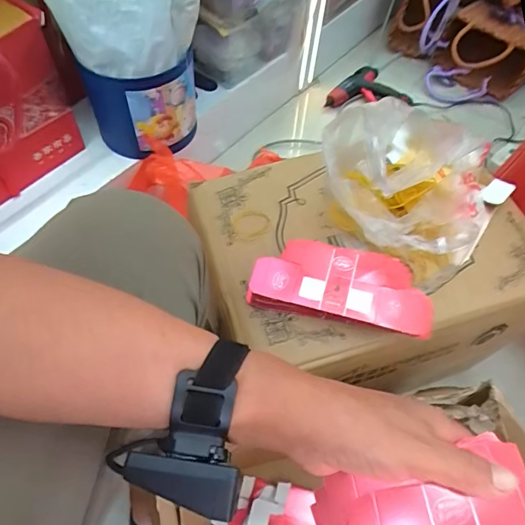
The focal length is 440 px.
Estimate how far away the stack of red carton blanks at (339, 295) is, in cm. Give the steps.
Edges: (252, 269), (432, 305)
Actual size ≈ 20.5 cm
Size in the image = √((432 - 252)² + (305 - 269)²) = 184 px
Distance from the camera = focal length · actual size / size in the image = 440 · 20.5 / 184 = 49.0 cm
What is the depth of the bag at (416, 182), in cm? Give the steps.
Edges: (414, 108), (416, 284)
Actual size ≈ 19.1 cm
Size in the image = √((416 - 414)² + (284 - 108)²) = 176 px
Distance from the camera = focal length · actual size / size in the image = 440 · 19.1 / 176 = 47.8 cm
